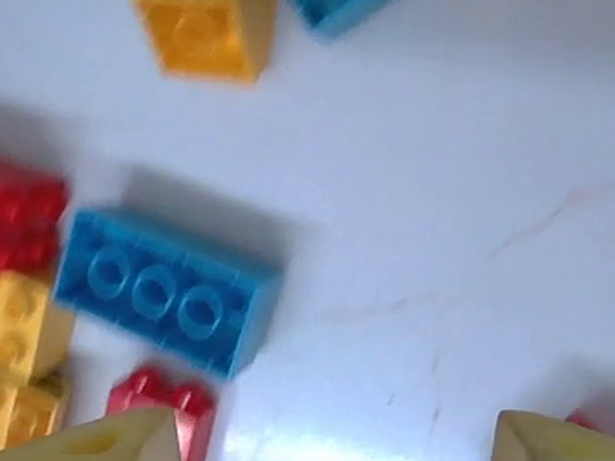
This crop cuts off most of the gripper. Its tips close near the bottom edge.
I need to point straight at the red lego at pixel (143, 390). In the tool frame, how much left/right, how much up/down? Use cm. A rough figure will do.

6 centimetres to the left, 9 centimetres down

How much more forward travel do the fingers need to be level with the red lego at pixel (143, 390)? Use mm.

105 millimetres

